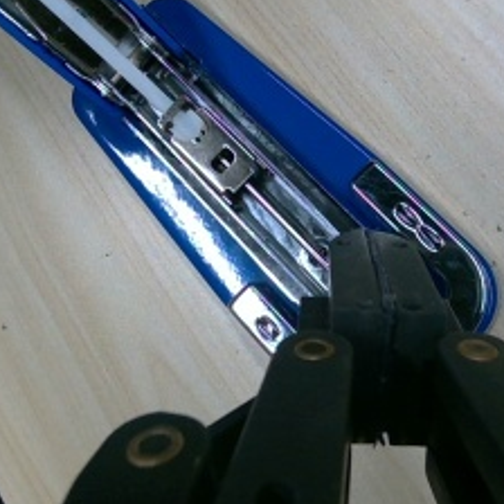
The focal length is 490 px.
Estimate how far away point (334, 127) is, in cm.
13.3
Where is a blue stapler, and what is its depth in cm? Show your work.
Location: (255, 178)
Edge pixels: (154, 210), (283, 81)
Size in the image = √((283 − 154)² + (210 − 81)²) = 182 px
Actual size ≈ 5.2 cm
Distance from the camera = focal length × actual size ÷ size in the image = 490 × 5.2 ÷ 182 = 14.0 cm
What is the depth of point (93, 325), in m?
0.148
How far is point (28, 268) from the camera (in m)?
0.153
